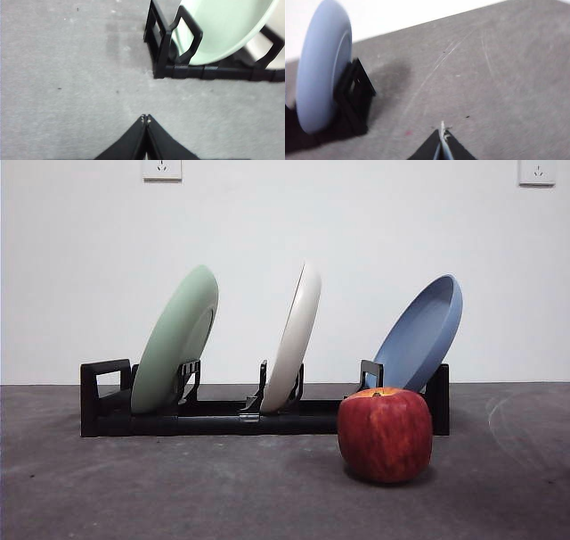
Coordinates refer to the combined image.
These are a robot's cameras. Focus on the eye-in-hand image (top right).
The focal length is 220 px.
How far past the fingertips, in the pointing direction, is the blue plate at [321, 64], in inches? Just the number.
5.0
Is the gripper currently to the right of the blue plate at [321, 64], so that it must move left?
yes
